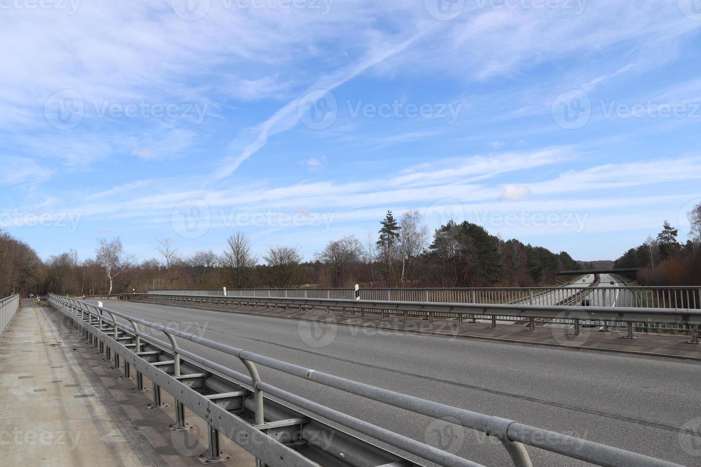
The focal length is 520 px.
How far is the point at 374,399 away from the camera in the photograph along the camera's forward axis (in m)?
3.03

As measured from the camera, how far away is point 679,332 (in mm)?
13062

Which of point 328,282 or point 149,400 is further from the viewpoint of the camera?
point 328,282

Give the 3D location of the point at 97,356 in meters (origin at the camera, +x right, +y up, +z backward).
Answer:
(-6.25, -3.05, -12.83)

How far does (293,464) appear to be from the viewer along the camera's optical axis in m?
3.51

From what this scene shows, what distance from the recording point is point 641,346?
1120cm

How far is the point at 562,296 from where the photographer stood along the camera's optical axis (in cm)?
1700

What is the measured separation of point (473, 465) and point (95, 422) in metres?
5.92

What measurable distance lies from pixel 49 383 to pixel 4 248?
252 feet

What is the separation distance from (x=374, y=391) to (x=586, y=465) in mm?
3098

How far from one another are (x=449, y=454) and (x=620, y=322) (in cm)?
1338

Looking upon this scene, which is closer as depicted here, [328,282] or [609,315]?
[609,315]

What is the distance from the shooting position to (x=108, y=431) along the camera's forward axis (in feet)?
20.7

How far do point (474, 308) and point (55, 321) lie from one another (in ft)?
73.5

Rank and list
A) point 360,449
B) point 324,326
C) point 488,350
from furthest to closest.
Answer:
point 324,326 → point 488,350 → point 360,449

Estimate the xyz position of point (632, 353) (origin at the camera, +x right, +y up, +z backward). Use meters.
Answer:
(5.77, -2.45, -10.61)

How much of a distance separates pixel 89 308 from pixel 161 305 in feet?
84.4

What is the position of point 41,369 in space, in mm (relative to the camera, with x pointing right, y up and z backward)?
(-6541, -2884, -10992)

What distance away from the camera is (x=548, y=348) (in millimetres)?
11766

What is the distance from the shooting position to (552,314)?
1331 centimetres

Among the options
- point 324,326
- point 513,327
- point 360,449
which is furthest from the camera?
point 324,326

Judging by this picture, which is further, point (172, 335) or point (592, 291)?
point (592, 291)

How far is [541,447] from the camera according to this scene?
2121 mm
